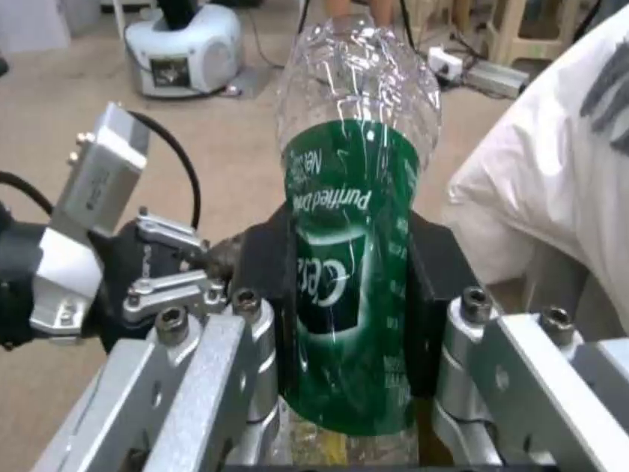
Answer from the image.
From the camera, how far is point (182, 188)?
About 1.32 m
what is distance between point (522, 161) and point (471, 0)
About 1.58 m
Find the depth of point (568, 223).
About 0.67 m
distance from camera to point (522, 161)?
About 0.71 m
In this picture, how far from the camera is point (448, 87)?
About 1.68 m
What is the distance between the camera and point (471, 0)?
About 1.96 m
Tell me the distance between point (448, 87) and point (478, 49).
About 0.31 m
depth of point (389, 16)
About 1.60 m
